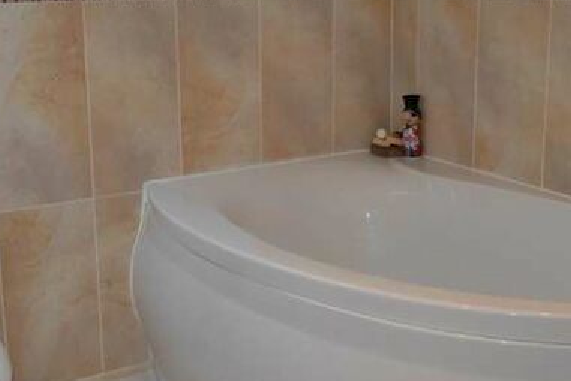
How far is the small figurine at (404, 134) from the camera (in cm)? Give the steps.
Opposite edges: (408, 93), (408, 157)
Actual size ≈ 22.8 cm
Apparent size = 157 - 93 = 64 px
Focal length ≈ 850 px
Distance = focal length · actual size / apparent size = 850 · 22.8 / 64 = 302.8 cm
